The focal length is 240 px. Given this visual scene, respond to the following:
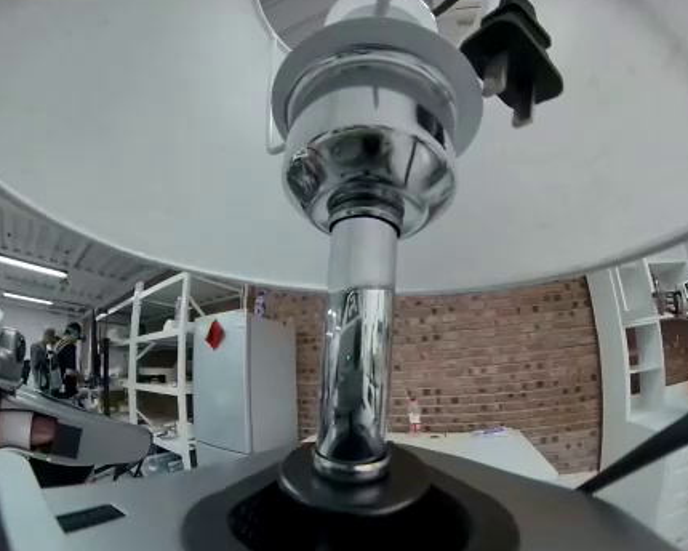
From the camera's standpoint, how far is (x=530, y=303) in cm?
124.4

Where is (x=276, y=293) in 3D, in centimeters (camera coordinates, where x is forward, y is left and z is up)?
(203.3, 58.2, -14.8)

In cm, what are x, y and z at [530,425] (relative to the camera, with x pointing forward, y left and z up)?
(100.9, -109.7, -82.9)

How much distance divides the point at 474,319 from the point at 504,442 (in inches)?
28.97

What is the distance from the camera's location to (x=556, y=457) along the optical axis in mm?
869

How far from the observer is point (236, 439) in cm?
110.0

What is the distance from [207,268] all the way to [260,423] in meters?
1.439

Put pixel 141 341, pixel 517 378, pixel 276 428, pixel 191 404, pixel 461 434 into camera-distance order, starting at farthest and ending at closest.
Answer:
pixel 141 341
pixel 191 404
pixel 276 428
pixel 517 378
pixel 461 434

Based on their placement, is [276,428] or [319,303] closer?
[276,428]

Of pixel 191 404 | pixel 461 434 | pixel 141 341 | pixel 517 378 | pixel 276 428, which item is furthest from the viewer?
pixel 141 341

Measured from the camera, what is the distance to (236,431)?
1.115 m

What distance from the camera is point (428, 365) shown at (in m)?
1.373

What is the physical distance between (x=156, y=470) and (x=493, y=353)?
2600 mm

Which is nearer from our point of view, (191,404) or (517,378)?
(517,378)

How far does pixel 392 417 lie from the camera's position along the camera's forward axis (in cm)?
134.6

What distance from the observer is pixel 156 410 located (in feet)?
7.267

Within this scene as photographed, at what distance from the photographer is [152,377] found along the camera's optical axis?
5.731ft

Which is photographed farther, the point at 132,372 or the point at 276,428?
the point at 132,372

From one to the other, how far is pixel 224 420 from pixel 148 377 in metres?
1.306

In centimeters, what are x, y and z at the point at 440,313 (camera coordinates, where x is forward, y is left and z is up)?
(144.9, -61.4, -22.6)

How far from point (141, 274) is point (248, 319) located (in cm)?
319.0

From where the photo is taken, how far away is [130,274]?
3255mm

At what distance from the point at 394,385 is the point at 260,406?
2.780 ft
